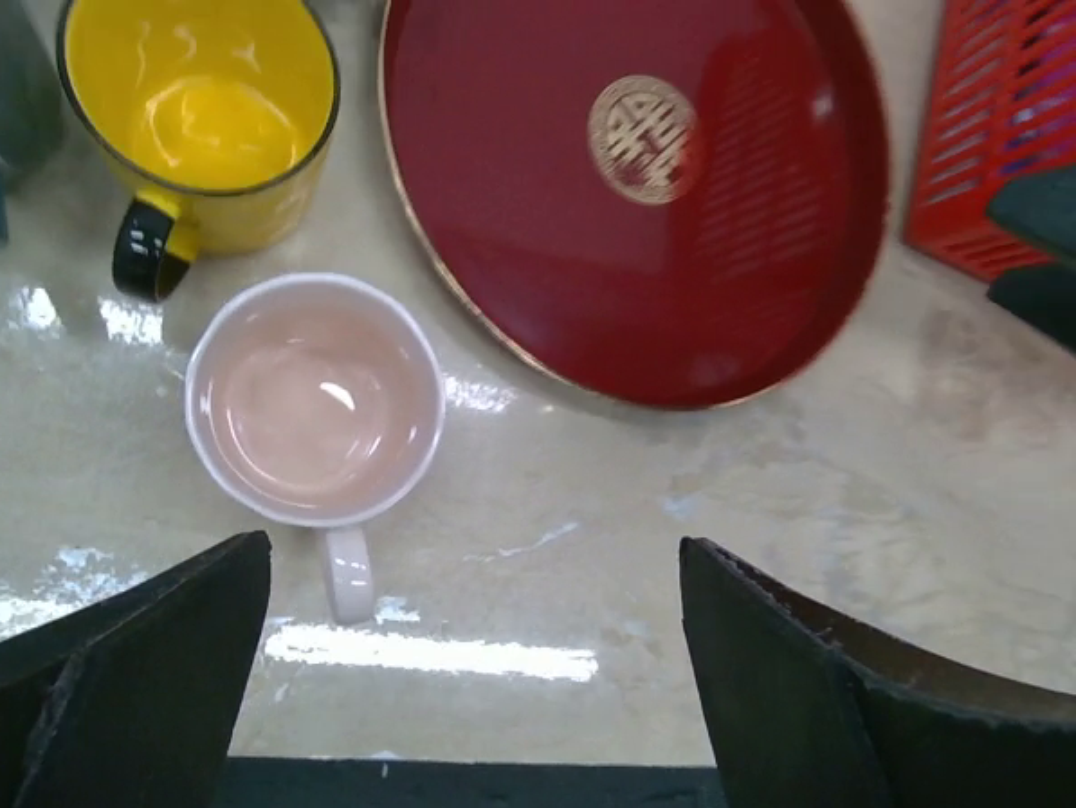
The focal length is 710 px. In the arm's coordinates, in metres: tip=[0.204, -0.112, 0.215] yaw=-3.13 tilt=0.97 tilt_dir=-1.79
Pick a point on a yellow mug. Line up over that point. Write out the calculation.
Yellow mug: at (199, 112)
Spot straight below the gripper: (357, 525)
Error right in the picture ≈ -0.073 m
Error up in the picture ≈ 0.169 m
Picture right, in the arm's axes = (cos(yaw), sin(yaw)) = (cos(-3.13), sin(-3.13)) = (-1.000, -0.012)
Picture up, in the arm's axes = (-sin(yaw), cos(yaw)) = (0.012, -1.000)
Move = error right × picture right + error up × picture up = -0.073 × (-1.000, -0.012) + 0.169 × (0.012, -1.000) = (0.075, -0.168) m
Target = tip + move = (0.204, -0.112) + (0.075, -0.168) = (0.279, -0.280) m
Distance to move = √(0.075² + (-0.168)²) = 0.184 m
Already lined up (within 0.02 m)? 0.184 ≥ 0.02, so no
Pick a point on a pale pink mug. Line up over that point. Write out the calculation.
Pale pink mug: at (314, 403)
Spot straight below the gripper: (357, 525)
Error right in the picture ≈ -0.021 m
Error up in the picture ≈ 0.056 m
Picture right, in the arm's axes = (cos(yaw), sin(yaw)) = (cos(-3.13), sin(-3.13)) = (-1.000, -0.012)
Picture up, in the arm's axes = (-sin(yaw), cos(yaw)) = (0.012, -1.000)
Move = error right × picture right + error up × picture up = -0.021 × (-1.000, -0.012) + 0.056 × (0.012, -1.000) = (0.022, -0.056) m
Target = tip + move = (0.204, -0.112) + (0.022, -0.056) = (0.226, -0.168) m
Distance to move = √(0.022² + (-0.056)²) = 0.060 m
Already lined up (within 0.02 m)? 0.060 ≥ 0.02, so no
